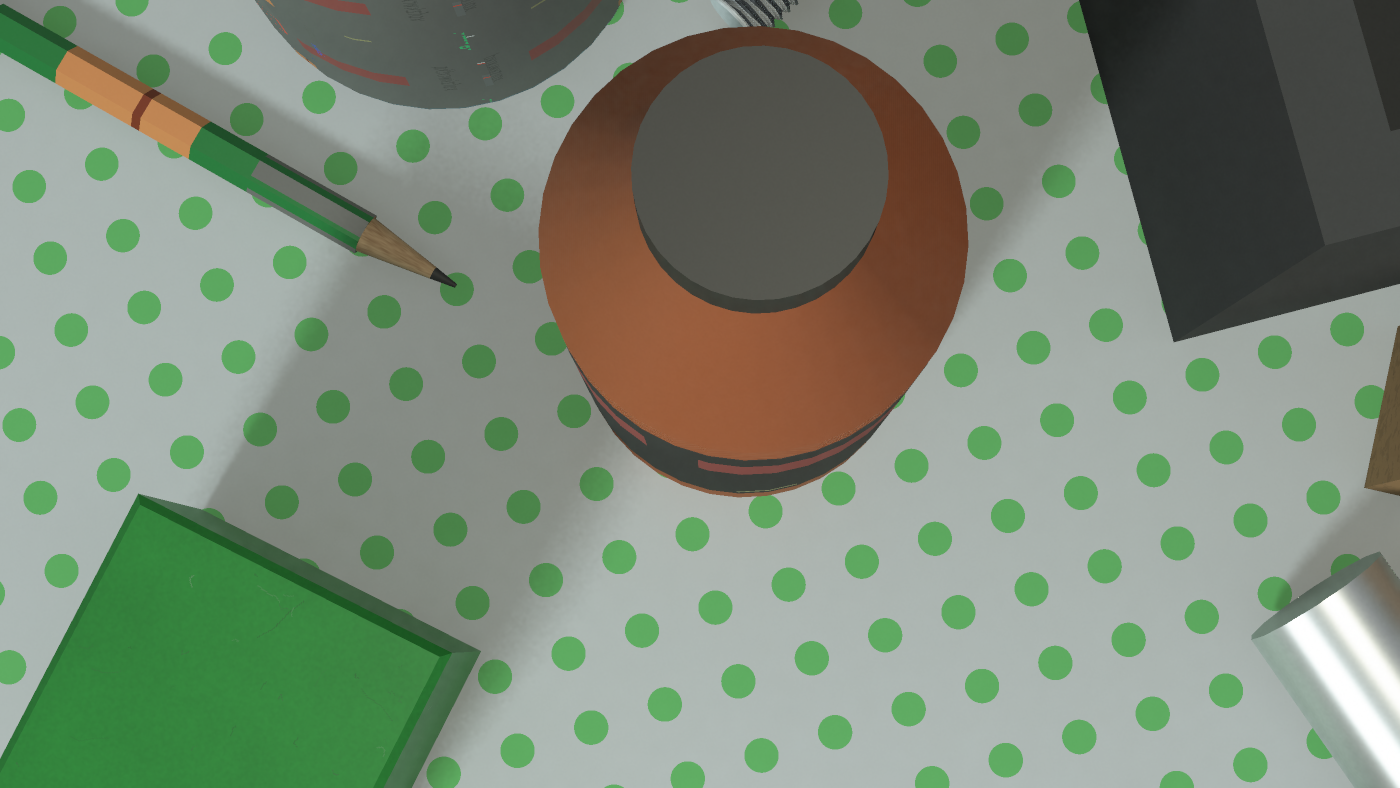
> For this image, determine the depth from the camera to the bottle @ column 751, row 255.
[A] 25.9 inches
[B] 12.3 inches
B
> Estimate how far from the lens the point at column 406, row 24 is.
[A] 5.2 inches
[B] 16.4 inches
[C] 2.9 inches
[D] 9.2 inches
B
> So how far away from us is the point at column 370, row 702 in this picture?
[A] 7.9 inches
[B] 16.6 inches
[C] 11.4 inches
B
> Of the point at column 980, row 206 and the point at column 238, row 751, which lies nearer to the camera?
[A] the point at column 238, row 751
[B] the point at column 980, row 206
A
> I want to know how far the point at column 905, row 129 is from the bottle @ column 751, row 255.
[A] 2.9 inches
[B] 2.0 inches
B
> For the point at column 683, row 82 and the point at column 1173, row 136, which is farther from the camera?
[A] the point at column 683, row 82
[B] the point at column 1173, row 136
B
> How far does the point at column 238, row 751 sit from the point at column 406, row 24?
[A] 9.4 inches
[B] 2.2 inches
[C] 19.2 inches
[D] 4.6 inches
D
